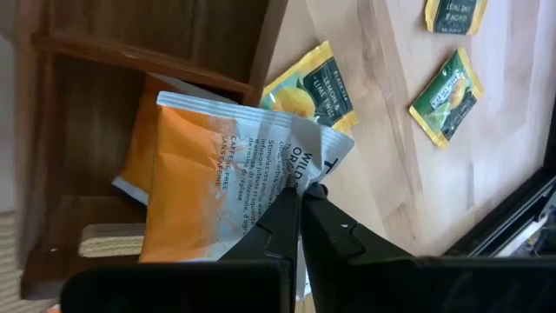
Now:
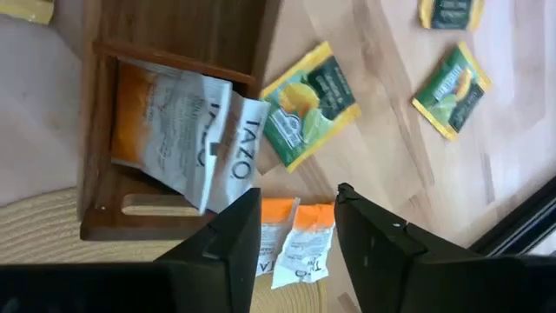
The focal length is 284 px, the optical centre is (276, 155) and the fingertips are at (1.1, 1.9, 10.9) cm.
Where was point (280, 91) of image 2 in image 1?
[273, 96]
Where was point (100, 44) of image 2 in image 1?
[42, 40]
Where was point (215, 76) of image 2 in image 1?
[200, 84]
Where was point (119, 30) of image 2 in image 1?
[74, 16]
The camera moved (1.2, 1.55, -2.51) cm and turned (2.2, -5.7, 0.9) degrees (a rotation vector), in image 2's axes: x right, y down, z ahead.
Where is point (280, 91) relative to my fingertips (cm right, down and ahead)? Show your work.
In image 1: (273, 96)
Lens distortion: small
Corrected for the turn = (273, 96) rotated by (-2.2, 5.7, -0.9) degrees = (300, 107)
Parallax in x = 300 − 280 = 20 px
Pixels from centre = 300 − 276 = 24 px
Depth = (focal length × move right − pixels from centre × move ahead) ÷ parallax = (284 × 1.2 − 24 × (-2.51)) ÷ 20 = (340.8 − (-60.24)) ÷ 20 = 401.04 ÷ 20 = 20.1 cm
Right of the camera = (x − centre x) × depth ÷ focal length = (280 − 276) × 20.1 ÷ 284 = 0.3 cm
Down from the camera = (y − centre y) × depth ÷ focal length = (91 − 155) × 20.1 ÷ 284 = -4.5 cm
Offset = (right, down, depth) − fingertips = (0.3, -4.5, 20.1) − (1.1, 1.9, 10.9) = (-0.8, -6.4, 9.2) cm
Between the fingers? no
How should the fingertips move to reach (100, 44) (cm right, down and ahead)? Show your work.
In image 1: (42, 40)
Lens distortion: small
Corrected for the turn = (42, 40) rotated by (-2.2, 5.7, -0.9) degrees = (87, 63)
Parallax in y = 63 − 44 = 19 px
Pixels from centre = 63 − 155 = -92 px
Depth = (focal length × move down − pixels from centre × move ahead) ÷ parallax = (284 × 1.55 − (-92) × (-2.51)) ÷ 19 = (440.2 − 230.92) ÷ 19 = 209.28 ÷ 19 = 11.0 cm
Right of the camera = (x − centre x) × depth ÷ focal length = (100 − 276) × 11.0 ÷ 284 = -6.8 cm
Down from the camera = (y − centre y) × depth ÷ focal length = (44 − 155) × 11.0 ÷ 284 = -4.3 cm
Offset = (right, down, depth) − fingertips = (-6.8, -4.3, 11.0) − (1.1, 1.9, 10.9) = (-7.9, -6.2, 0.1) cm
Between the fingers? no
